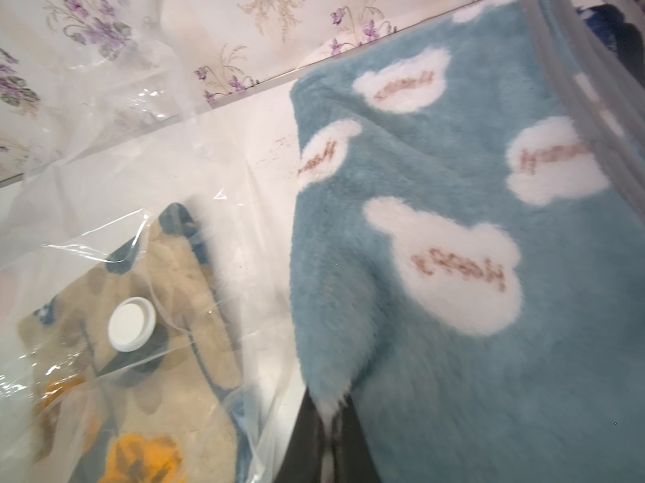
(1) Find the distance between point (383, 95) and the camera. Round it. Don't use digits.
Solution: nineteen centimetres
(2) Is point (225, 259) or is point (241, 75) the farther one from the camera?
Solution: point (241, 75)
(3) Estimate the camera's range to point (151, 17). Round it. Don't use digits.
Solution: thirty-six centimetres
